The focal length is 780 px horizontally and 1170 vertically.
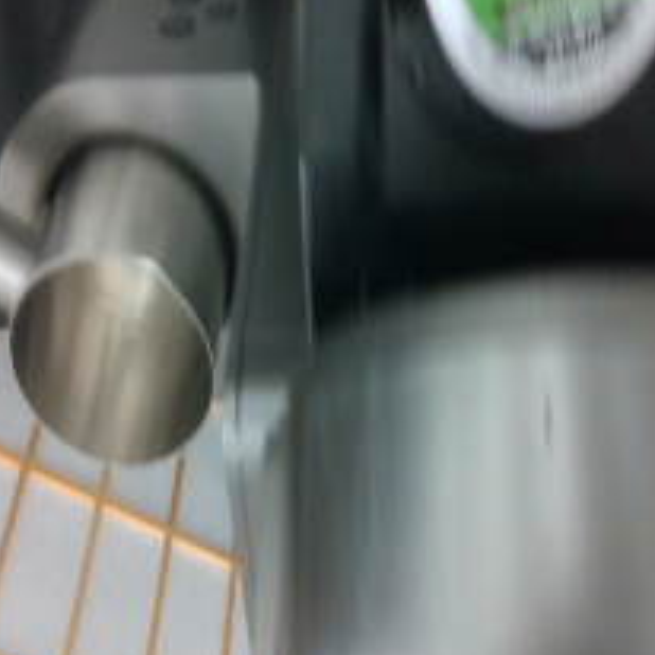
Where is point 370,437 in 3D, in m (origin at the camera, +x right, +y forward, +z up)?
(0.007, 0.123, -0.012)

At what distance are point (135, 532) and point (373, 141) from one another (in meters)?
0.533

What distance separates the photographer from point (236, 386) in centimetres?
24.8

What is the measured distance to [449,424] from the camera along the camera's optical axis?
0.376 feet

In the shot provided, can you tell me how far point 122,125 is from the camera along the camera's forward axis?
1.160 feet

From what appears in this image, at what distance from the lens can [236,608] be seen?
664mm

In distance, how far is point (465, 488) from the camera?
0.112 metres

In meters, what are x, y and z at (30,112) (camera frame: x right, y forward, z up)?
(-0.133, 0.353, 0.064)

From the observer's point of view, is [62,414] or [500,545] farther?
[62,414]

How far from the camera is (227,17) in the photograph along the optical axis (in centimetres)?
36.8

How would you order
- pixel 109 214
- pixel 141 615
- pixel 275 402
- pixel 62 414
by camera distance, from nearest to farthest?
pixel 275 402, pixel 109 214, pixel 62 414, pixel 141 615

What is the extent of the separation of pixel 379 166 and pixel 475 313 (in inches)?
2.30

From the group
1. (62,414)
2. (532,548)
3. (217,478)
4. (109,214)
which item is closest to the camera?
(532,548)

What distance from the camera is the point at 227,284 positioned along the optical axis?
381 mm

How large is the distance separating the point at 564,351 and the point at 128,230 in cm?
25.6

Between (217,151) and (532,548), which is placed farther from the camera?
(217,151)

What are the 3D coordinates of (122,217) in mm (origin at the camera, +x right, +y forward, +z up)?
(-89, 340, 32)

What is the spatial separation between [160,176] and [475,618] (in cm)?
27.7

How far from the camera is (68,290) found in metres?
0.371

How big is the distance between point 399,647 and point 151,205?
260 mm

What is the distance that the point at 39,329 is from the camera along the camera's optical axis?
36.2 cm

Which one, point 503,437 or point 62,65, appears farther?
point 62,65
